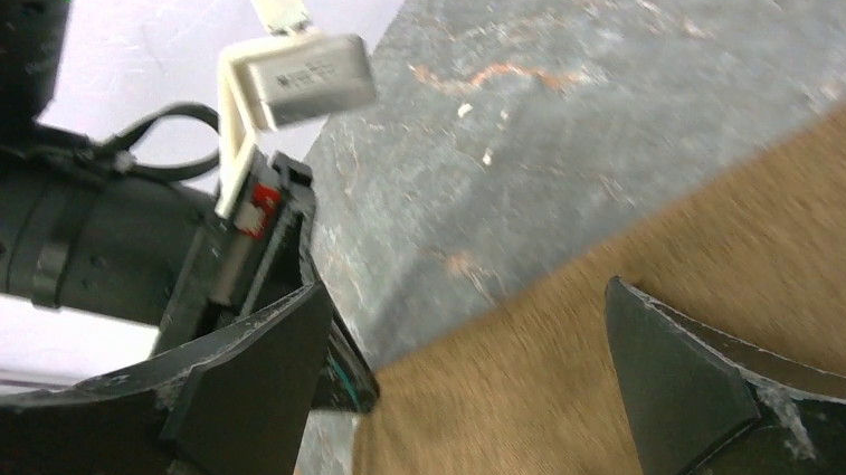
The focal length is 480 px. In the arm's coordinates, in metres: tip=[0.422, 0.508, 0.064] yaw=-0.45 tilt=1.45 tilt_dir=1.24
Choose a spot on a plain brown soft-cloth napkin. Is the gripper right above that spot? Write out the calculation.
Plain brown soft-cloth napkin: at (798, 255)
Where the gripper would land: (548, 325)
Offset right in the picture: about 0.082 m
Offset up in the picture: about -0.002 m
Picture right, in the arm's axes = (cos(yaw), sin(yaw)) = (cos(-0.45), sin(-0.45)) = (0.900, -0.435)
Picture up, in the arm's axes = (-sin(yaw), cos(yaw)) = (0.435, 0.900)
Move = offset right * picture right + offset up * picture up = 0.082 * (0.900, -0.435) + (-0.002) * (0.435, 0.900) = (0.073, -0.037) m
New position = tip + move = (0.422, 0.508) + (0.073, -0.037) = (0.495, 0.471) m
Length of the move = sqrt(0.073^2 + (-0.037)^2) = 0.082 m
Lined up (within 0.02 m)? 0.082 >= 0.02, so no
